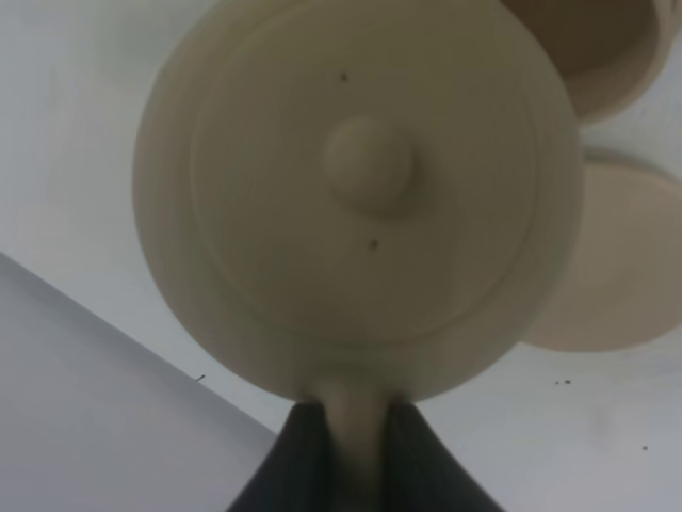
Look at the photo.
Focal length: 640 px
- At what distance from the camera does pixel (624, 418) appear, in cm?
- Approximately 30.5cm
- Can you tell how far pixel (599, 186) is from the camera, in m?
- Approximately 0.227m
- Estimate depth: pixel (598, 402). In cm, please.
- Approximately 30.1cm
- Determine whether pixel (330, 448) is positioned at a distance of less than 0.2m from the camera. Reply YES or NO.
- YES
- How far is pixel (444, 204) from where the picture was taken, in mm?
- Approximately 144mm
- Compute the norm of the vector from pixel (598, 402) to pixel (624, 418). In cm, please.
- Approximately 1.6cm
